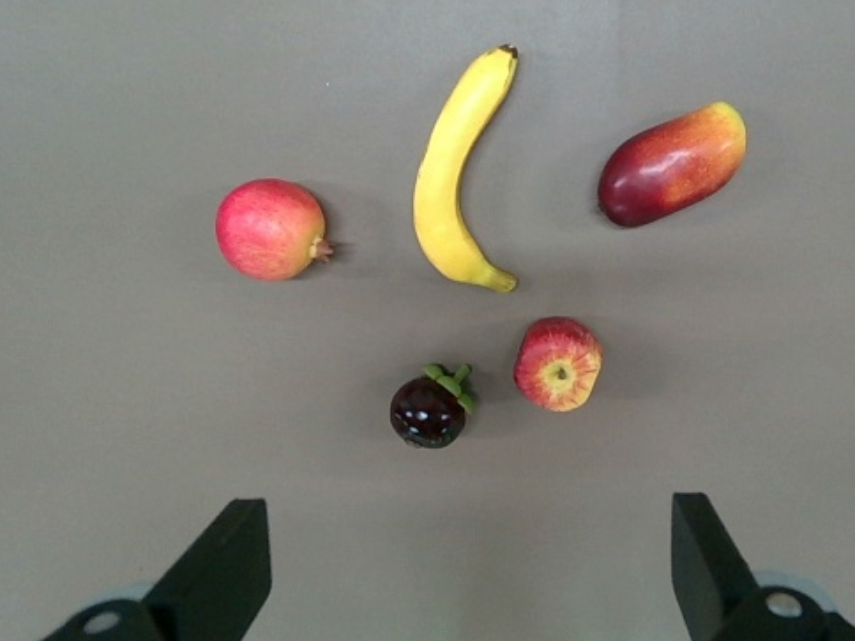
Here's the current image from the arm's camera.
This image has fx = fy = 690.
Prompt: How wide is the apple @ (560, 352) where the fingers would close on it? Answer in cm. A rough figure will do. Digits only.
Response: 6

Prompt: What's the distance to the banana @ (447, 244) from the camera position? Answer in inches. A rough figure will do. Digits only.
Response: 21

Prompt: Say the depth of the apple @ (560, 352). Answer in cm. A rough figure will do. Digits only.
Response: 51

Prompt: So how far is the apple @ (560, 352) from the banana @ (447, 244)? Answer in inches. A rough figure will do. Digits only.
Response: 5

